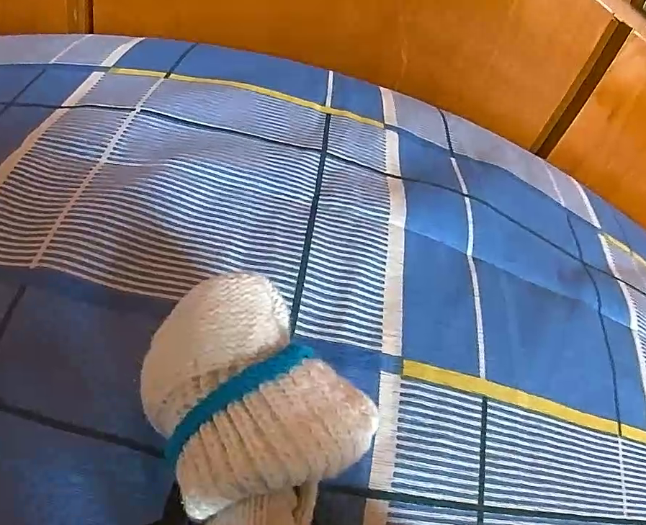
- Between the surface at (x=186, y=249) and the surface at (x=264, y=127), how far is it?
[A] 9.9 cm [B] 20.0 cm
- [A]
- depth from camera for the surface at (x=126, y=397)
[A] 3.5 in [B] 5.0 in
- [B]
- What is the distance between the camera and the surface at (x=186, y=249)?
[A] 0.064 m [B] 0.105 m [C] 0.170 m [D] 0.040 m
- [C]
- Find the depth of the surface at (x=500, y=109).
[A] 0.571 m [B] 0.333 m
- [B]
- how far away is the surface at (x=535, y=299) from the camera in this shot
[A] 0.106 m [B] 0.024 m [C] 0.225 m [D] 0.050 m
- [C]
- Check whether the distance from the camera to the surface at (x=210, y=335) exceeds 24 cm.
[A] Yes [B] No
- [B]
